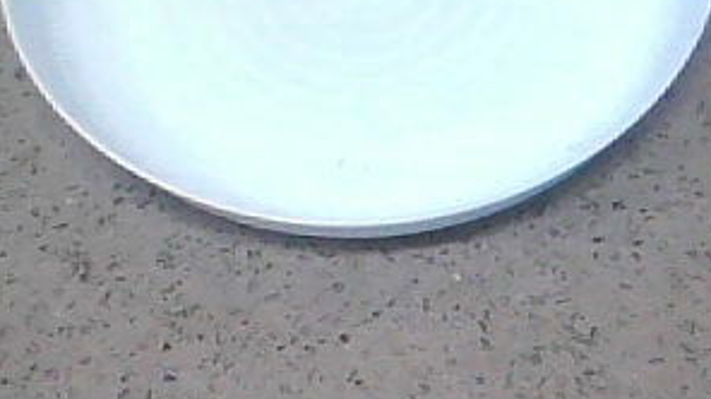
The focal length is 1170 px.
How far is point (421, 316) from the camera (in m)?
0.277
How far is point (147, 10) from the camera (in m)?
0.317
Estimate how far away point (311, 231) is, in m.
0.275
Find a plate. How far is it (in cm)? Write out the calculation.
Position in the image: (325, 22)
Endpoints: (8, 24), (702, 24)
Apparent size = 702 − 8 = 694 px
Actual size ≈ 17.1 cm
Distance from the camera = focal length × actual size ÷ apparent size = 1170 × 17.1 ÷ 694 = 28.8 cm
